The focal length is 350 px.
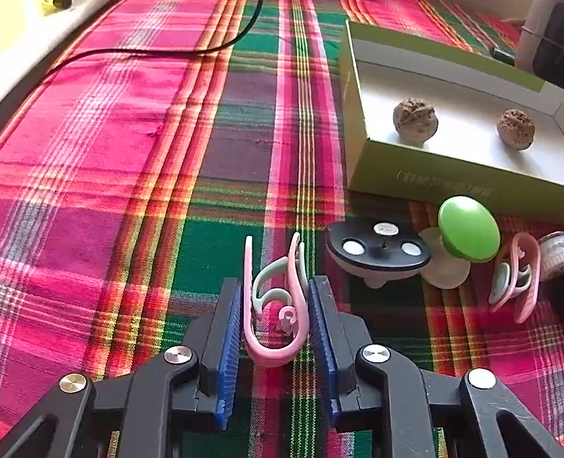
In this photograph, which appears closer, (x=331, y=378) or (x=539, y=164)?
(x=331, y=378)

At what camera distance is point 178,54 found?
0.776ft

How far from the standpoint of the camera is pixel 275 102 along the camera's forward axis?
21.6 centimetres

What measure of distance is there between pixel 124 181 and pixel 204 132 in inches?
2.15

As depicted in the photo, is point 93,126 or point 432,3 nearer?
point 93,126

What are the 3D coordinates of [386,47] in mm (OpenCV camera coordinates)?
(84, -142, 243)

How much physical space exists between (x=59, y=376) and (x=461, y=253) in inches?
6.70

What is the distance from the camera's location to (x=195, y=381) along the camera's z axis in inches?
2.96

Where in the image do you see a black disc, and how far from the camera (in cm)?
[379, 249], 13.7 cm

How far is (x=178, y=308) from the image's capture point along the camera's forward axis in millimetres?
136

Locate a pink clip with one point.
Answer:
(274, 312)

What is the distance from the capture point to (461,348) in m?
0.137

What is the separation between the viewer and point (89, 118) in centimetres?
19.1

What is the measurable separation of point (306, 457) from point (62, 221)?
151 millimetres

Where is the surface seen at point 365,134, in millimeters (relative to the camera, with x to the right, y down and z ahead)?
(38, -42, 149)

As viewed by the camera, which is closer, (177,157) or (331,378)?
(331,378)

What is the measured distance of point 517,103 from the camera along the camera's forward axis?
0.856ft

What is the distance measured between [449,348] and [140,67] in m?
0.266

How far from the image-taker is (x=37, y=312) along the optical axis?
0.403 ft

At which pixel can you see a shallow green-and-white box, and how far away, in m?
(471, 182), 0.161 m
